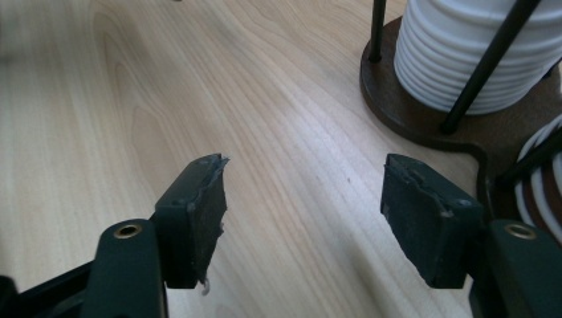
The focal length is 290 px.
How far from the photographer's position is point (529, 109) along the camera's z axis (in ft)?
0.499

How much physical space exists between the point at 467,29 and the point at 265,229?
0.439 ft

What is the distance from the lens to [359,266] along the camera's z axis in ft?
0.473

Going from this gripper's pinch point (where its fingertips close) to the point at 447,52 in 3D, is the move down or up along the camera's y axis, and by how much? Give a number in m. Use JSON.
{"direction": "up", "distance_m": 0.057}

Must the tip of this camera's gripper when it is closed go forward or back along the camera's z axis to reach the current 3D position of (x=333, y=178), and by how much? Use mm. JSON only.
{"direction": "forward", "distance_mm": 55}

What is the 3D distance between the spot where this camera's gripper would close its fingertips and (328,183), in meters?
0.058

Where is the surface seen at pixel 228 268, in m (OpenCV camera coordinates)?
(-0.028, 0.059, 0.155)

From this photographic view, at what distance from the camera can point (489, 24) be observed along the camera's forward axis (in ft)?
0.368

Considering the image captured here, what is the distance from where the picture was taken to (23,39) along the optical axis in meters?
0.292

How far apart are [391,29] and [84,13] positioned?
0.981 feet

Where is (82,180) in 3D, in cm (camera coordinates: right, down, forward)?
(-13.7, 1.5, 19.9)

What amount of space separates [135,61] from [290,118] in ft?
0.499

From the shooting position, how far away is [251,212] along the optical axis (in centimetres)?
16.7

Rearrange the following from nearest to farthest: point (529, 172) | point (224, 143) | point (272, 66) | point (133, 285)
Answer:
point (133, 285) < point (529, 172) < point (224, 143) < point (272, 66)

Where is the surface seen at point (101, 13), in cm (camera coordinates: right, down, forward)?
(-17.9, -14.7, 28.6)

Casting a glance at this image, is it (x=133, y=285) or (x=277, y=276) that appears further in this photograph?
(x=277, y=276)

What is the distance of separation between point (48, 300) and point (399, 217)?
92 millimetres

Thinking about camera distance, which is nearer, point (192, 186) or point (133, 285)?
point (133, 285)

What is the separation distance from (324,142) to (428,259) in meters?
0.112

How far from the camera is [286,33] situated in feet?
0.746

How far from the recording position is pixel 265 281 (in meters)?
0.149

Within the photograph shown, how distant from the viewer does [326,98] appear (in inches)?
7.60

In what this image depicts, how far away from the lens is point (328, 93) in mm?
195

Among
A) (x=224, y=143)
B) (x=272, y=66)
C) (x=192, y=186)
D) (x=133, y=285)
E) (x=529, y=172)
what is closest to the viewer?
(x=133, y=285)

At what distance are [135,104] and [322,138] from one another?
148mm

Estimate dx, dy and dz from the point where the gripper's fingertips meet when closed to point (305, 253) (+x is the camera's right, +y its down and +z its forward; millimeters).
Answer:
(5, 41, 39)
